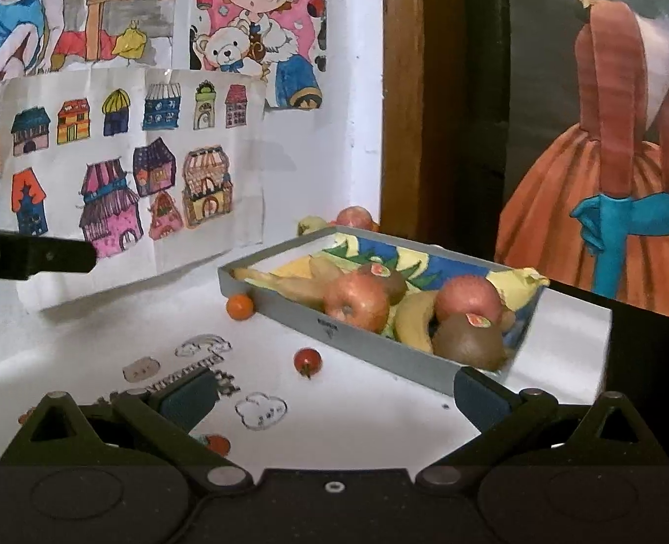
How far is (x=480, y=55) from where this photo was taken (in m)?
0.632

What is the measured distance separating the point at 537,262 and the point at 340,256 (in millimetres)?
452

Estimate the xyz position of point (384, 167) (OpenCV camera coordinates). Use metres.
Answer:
(0.089, -0.186, 0.636)

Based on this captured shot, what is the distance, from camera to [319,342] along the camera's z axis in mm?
359

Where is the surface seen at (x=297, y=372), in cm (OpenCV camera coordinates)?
(-3.3, 8.9, 31.8)

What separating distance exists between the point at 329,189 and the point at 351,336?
0.386 meters

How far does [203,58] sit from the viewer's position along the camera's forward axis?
0.393m

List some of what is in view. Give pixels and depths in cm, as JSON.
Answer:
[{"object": "red cherry tomato", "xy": [307, 360], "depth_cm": 30.8}, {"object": "small round orange fruit", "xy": [240, 307], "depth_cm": 39.0}, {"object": "white table", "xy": [380, 434], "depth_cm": 25.0}]

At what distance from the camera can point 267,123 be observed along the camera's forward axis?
50.6cm

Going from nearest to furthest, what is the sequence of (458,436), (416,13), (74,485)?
(74,485)
(458,436)
(416,13)

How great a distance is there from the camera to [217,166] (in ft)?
1.509

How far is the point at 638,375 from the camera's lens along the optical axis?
0.601 metres

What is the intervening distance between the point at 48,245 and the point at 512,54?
80.0 cm

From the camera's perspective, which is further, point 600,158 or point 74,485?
point 600,158

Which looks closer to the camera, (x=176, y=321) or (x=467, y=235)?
(x=176, y=321)

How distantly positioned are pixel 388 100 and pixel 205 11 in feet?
1.123

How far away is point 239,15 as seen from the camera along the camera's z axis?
40.6 centimetres

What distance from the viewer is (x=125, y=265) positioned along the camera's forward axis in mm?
386
